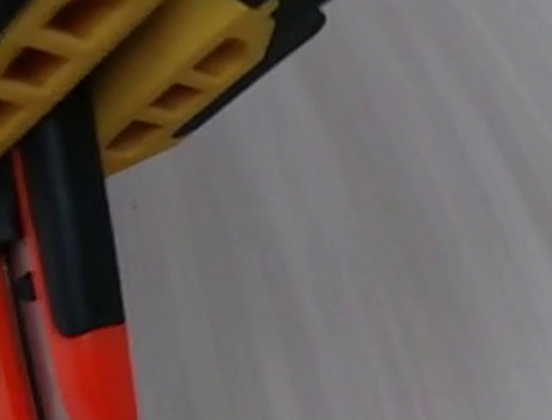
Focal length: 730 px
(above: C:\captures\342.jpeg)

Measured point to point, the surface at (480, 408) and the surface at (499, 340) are 3 cm apart.
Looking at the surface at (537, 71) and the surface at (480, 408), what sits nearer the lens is the surface at (480, 408).
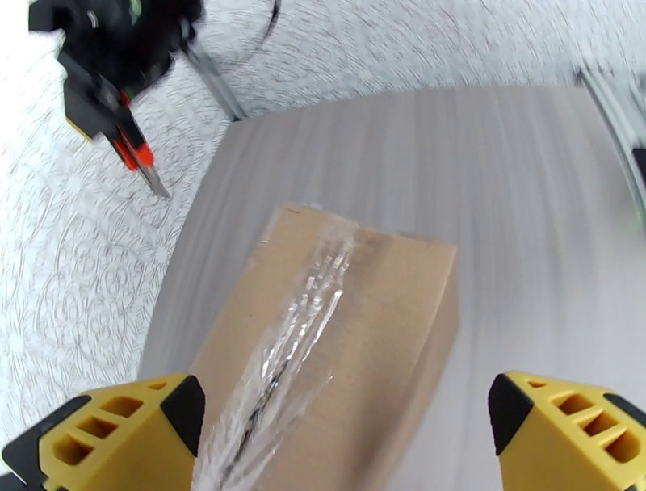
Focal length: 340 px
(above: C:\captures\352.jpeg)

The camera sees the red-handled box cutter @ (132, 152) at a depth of 23 cm.
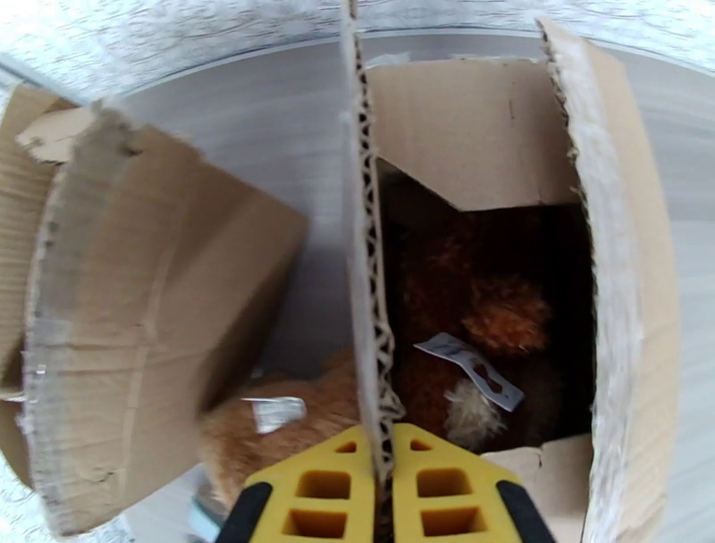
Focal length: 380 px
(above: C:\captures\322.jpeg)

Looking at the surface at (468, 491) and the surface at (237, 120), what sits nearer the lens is the surface at (468, 491).
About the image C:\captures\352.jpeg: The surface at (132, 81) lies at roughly 16 cm from the camera.
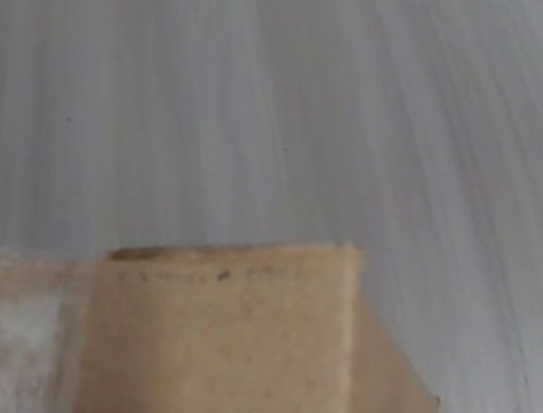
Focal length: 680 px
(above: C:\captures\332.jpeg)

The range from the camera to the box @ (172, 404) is 9 cm.
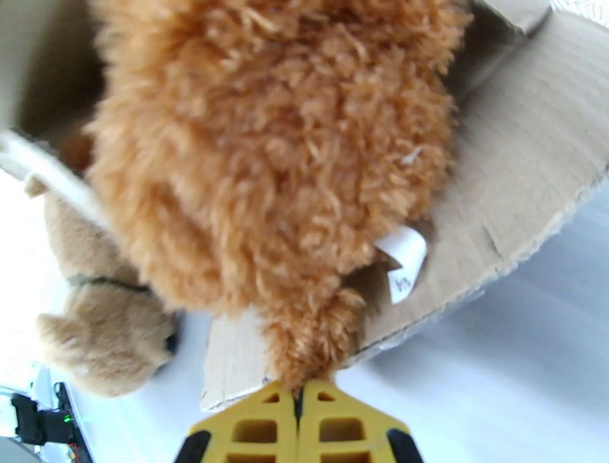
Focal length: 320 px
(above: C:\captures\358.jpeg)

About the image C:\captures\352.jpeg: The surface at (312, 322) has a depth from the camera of 20 cm.
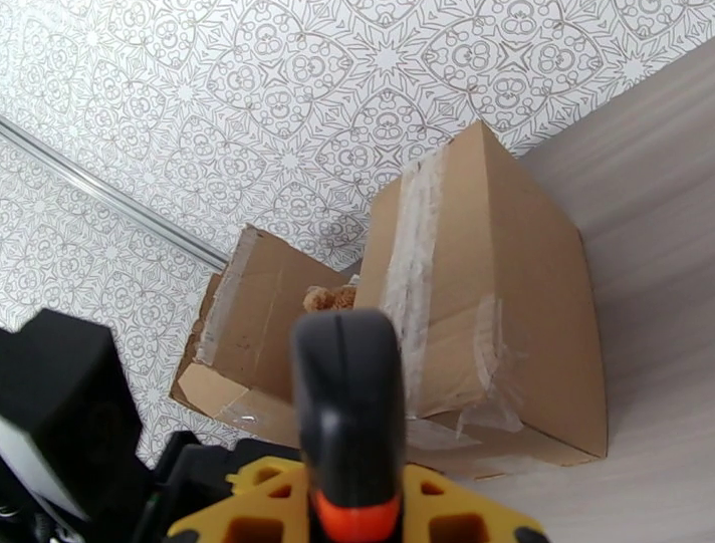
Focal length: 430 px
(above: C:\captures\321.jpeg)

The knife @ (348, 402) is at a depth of 5 cm.
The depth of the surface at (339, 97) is 54 cm.
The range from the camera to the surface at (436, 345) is 23 cm.
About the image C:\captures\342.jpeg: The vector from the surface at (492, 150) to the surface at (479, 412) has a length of 11 cm.
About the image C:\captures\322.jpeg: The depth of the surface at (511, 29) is 31 cm.
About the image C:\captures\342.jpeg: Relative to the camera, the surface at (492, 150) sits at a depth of 30 cm.
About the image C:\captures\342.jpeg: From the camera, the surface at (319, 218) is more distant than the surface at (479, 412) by 7 cm.
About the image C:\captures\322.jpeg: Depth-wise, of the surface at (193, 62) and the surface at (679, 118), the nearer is the surface at (679, 118).
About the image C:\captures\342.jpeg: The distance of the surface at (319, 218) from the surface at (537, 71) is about 12 cm.
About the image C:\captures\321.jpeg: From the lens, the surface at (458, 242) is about 26 cm away.
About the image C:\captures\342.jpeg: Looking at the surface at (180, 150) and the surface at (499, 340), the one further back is the surface at (180, 150).
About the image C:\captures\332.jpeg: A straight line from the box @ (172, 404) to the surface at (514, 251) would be 18 cm long.
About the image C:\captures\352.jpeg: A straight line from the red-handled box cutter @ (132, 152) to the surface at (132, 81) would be 9 cm long.
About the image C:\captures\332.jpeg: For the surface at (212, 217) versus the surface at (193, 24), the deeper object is the surface at (193, 24).
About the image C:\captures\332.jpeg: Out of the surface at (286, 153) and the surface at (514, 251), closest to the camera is the surface at (514, 251).
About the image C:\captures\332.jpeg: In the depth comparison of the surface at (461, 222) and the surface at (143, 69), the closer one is the surface at (461, 222).
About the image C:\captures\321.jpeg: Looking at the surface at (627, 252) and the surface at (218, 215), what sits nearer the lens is the surface at (627, 252).
